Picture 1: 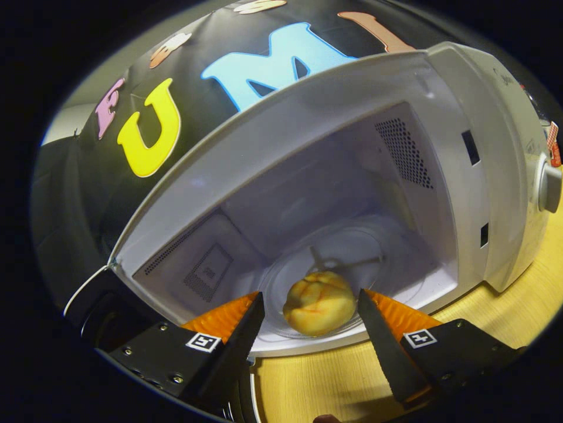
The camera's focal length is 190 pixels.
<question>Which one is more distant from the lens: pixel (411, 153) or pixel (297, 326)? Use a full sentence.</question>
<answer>Between pixel (411, 153) and pixel (297, 326), the object deeper in the scene is pixel (297, 326).</answer>
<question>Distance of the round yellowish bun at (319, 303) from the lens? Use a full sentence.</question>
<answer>Measured from the camera, the round yellowish bun at (319, 303) is 133 millimeters away.</answer>
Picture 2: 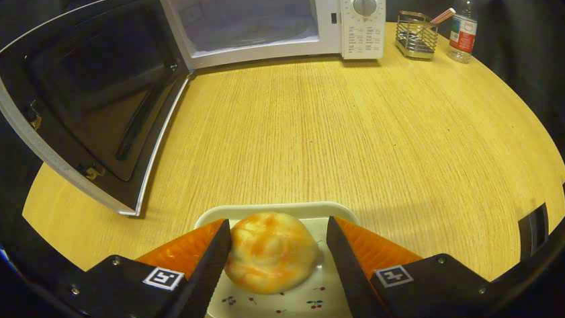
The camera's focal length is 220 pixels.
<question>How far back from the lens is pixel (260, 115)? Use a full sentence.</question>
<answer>Pixel (260, 115) lies at roughly 297 millimeters from the camera.</answer>
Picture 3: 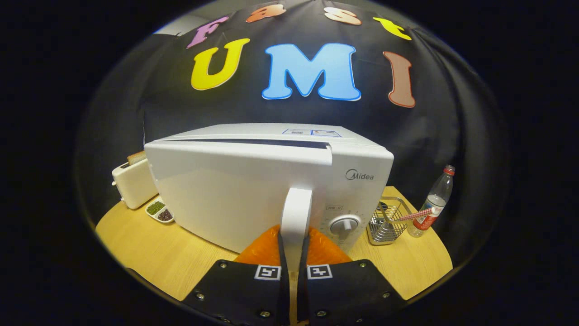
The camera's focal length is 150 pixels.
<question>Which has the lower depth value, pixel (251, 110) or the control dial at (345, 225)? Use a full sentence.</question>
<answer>Between pixel (251, 110) and the control dial at (345, 225), the lens is nearest to the control dial at (345, 225).</answer>
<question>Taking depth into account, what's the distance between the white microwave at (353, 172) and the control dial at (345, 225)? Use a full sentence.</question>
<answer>The white microwave at (353, 172) and the control dial at (345, 225) sit about 76 millimeters from each other.</answer>
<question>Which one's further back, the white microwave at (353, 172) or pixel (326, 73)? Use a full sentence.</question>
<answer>Of the white microwave at (353, 172) and pixel (326, 73), the one farther from the camera is pixel (326, 73).</answer>
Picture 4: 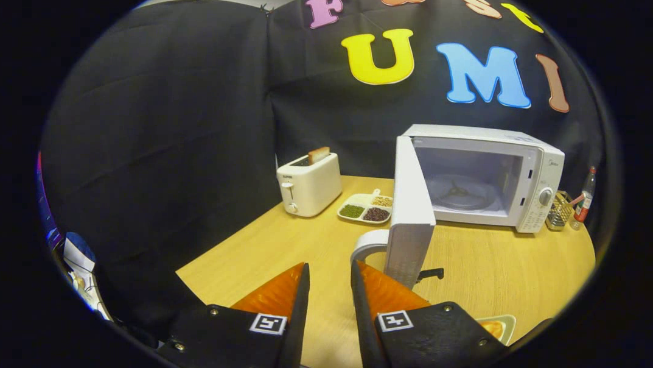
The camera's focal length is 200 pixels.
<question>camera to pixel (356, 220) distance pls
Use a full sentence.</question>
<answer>The camera sees pixel (356, 220) at a depth of 510 millimeters.</answer>
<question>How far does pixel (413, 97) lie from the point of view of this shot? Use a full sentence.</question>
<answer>Pixel (413, 97) sits 642 millimeters from the camera.</answer>
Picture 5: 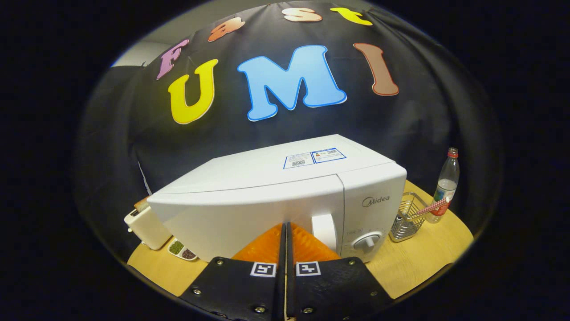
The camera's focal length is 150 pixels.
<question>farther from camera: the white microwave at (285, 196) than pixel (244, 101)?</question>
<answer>no</answer>
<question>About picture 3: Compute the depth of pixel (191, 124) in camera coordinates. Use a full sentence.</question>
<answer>Measured from the camera, pixel (191, 124) is 526 millimeters away.</answer>
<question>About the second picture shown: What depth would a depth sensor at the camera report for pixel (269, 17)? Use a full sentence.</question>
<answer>Along the camera's viewing axis, pixel (269, 17) is 308 millimeters out.</answer>
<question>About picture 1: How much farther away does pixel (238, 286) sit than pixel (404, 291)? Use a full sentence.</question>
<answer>The camera's distance to pixel (238, 286) is greater than its distance to pixel (404, 291) by 134 millimeters.</answer>
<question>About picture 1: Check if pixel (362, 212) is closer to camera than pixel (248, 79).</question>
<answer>yes</answer>
